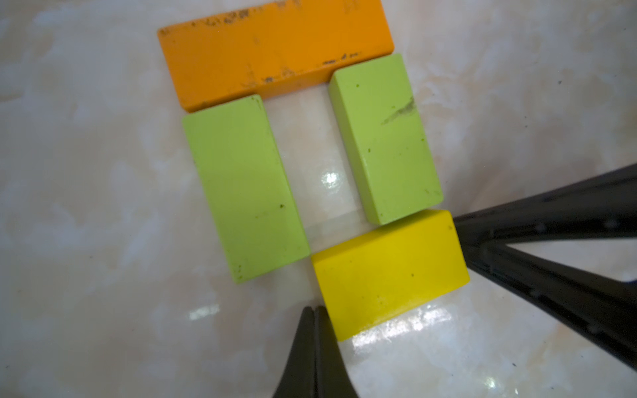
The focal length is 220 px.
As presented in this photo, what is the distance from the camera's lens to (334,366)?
64 millimetres

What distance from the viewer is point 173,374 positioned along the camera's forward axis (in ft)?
0.296

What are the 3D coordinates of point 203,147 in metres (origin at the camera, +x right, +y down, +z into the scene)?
(-0.040, -0.016, 0.080)

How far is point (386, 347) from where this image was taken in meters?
0.102

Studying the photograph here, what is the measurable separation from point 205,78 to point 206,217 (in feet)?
0.164

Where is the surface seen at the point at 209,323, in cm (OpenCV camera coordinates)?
(-4.4, 5.0, 9.2)

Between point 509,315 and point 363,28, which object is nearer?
point 363,28

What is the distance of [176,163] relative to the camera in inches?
3.62

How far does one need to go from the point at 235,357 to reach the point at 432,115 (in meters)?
0.135

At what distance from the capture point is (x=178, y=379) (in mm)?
90

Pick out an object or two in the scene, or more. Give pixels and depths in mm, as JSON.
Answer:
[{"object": "orange block", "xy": [275, 52], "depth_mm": 84}, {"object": "yellow block", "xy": [389, 272], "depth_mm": 84}]

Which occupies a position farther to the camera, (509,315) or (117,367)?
(509,315)

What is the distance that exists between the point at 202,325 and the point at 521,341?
0.152m

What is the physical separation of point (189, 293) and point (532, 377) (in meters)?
0.169

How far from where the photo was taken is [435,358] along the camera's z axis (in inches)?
4.15

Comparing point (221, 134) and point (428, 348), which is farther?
point (428, 348)

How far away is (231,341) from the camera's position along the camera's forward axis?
93 mm

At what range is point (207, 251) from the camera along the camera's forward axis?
0.093 metres
